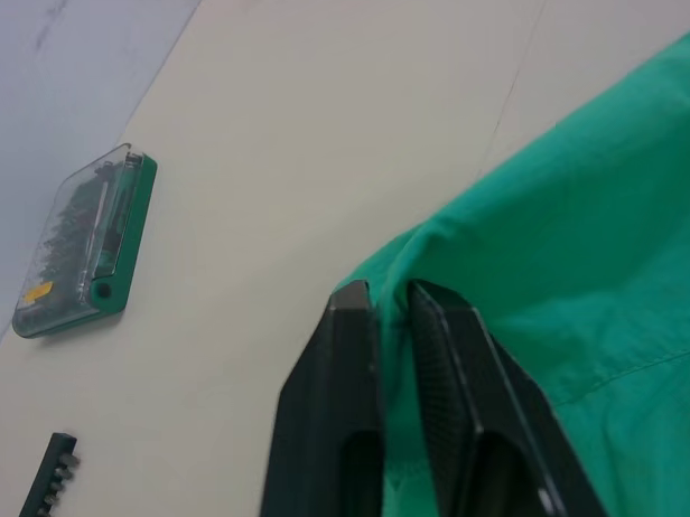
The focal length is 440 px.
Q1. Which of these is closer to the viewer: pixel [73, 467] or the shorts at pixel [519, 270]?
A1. shorts at pixel [519, 270]

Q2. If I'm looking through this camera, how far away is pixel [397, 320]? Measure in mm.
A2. 86

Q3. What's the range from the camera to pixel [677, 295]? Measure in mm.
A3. 97

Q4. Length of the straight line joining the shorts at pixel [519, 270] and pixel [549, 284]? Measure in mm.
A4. 8

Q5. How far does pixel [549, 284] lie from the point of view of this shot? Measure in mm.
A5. 100

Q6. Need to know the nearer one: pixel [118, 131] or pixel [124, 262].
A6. pixel [124, 262]

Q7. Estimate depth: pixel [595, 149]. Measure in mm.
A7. 92

